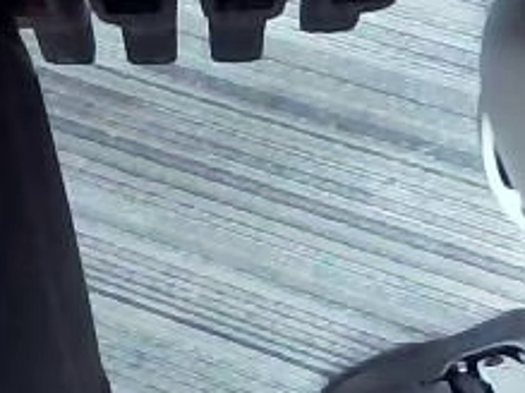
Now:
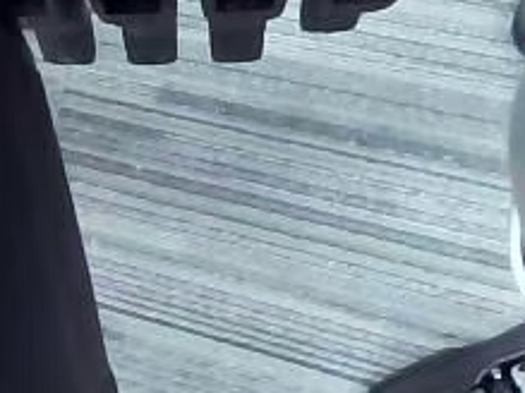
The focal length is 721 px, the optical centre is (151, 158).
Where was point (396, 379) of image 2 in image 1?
[356, 372]
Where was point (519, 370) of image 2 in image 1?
[484, 364]
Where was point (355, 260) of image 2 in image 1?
[326, 245]
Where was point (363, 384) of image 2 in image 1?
[322, 375]
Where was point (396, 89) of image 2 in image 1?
[380, 77]
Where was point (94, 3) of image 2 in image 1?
on the gripper
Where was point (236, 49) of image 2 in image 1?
on the gripper
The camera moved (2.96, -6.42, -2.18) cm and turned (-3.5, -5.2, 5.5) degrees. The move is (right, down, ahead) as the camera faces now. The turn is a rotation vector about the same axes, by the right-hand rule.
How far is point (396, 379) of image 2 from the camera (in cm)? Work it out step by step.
Same point in image 1: (356, 372)
Lens distortion: small
Without the rotation = (356, 372) rotated by (3.5, 5.2, -5.5) degrees = (443, 307)
Disparity in y = 307 − 379 = -72 px
Pixels from centre = 307 − 158 = 149 px
Depth = (focal length × move down − pixels from centre × move ahead) ÷ disparity = (721 × (-6.42) − 149 × (-2.18)) ÷ (-72) = (-4628.82 − (-324.82)) ÷ (-72) = -4304 ÷ (-72) = 59.8 cm
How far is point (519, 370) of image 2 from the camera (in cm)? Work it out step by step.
Same point in image 1: (484, 364)
Lens distortion: small
Without the rotation = (484, 364) rotated by (3.5, 5.2, -5.5) degrees = (579, 289)
Disparity in y = 289 − 370 = -81 px
Pixels from centre = 289 − 158 = 131 px
Depth = (focal length × move down − pixels from centre × move ahead) ÷ disparity = (721 × (-6.42) − 131 × (-2.18)) ÷ (-81) = (-4628.82 − (-285.58)) ÷ (-81) = -4343.24 ÷ (-81) = 53.6 cm
